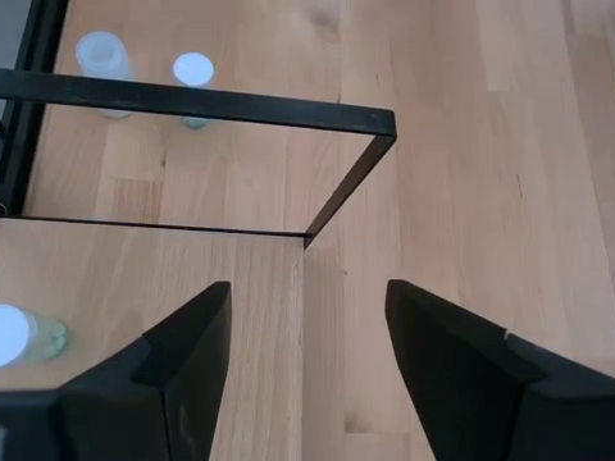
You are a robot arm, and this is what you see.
From where the picture was taken, pixel <33, 352> is about 186 mm away.
The camera's distance to pixel <115, 30> comes out to 336 mm.
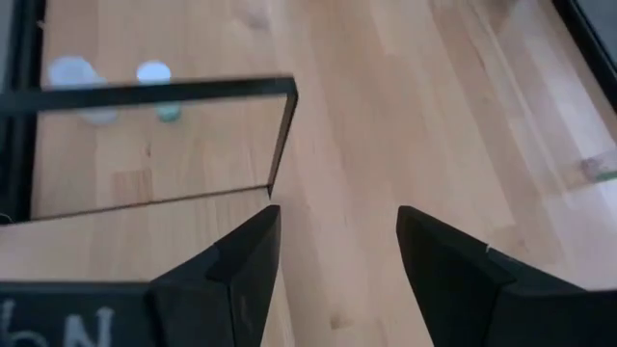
From where the picture was taken, pixel <327, 134> is about 346 mm away.
The camera's distance to pixel <275, 238> comes out to 100 mm.
